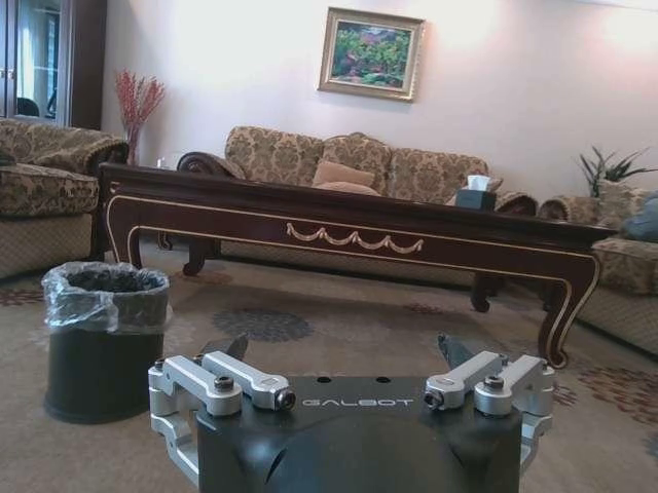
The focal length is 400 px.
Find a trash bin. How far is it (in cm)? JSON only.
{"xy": [106, 310], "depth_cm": 73.8}
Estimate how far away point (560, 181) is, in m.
3.411
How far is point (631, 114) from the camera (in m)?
3.344
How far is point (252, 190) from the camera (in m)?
1.313
